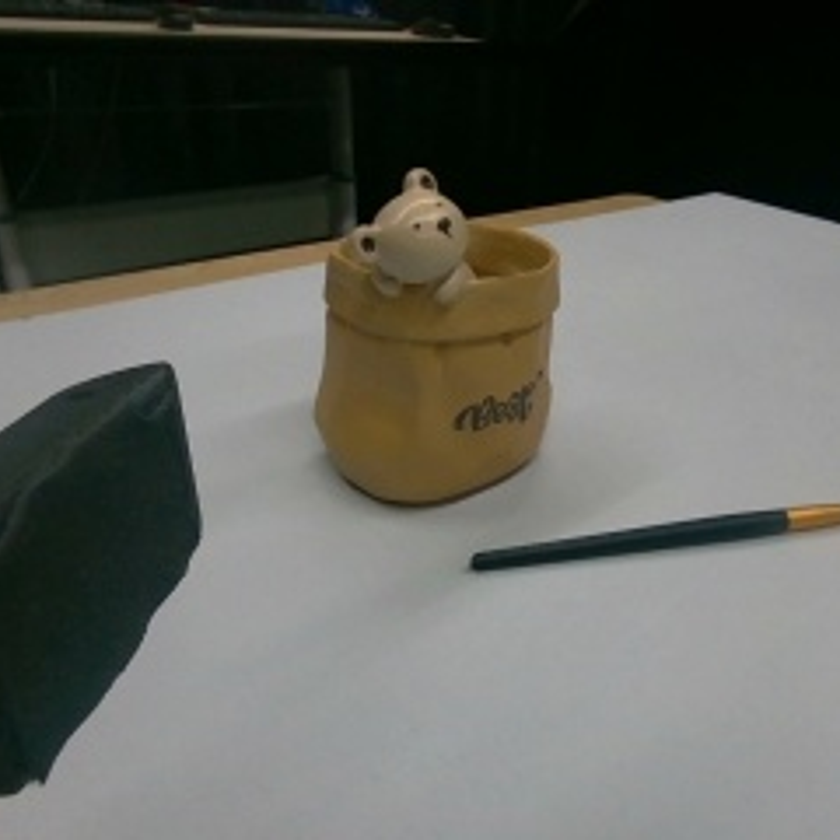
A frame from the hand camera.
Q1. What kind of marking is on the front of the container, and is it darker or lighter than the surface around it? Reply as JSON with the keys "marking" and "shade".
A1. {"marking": "cursive-style lettering", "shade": "darker"}

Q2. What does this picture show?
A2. A tan sack-shaped pot with a small bear figure peeking over its rim stands on a white surface, with a dark block-like object to the left and a dark-handled brush-like tool to the right.

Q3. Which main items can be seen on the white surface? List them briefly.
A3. Bear-decorated pot, dark block-like object, dark slender handle

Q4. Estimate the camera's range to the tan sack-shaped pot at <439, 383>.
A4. 24 cm

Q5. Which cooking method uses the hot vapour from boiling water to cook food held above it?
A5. Steaming

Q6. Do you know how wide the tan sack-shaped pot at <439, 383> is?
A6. 7 cm

